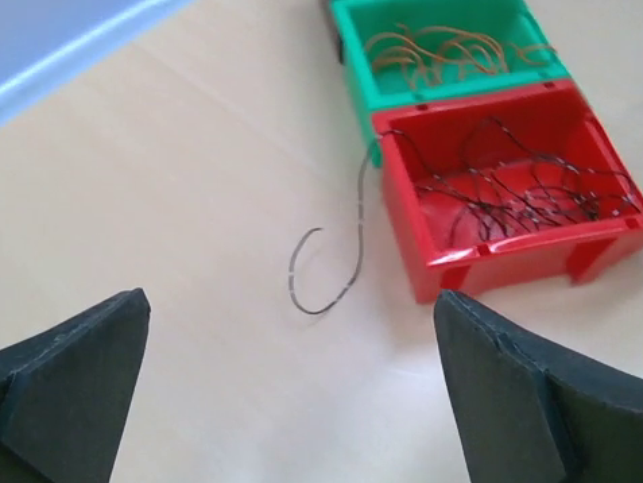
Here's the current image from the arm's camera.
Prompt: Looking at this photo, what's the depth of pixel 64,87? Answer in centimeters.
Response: 48.1 cm

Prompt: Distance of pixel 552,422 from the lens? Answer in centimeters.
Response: 7.9 cm

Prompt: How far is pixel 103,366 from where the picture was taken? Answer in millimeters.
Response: 116 mm

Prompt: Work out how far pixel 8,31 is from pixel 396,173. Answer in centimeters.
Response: 38.1 cm

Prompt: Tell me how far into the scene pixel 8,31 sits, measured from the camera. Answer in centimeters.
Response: 46.2 cm

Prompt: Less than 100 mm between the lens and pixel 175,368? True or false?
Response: false

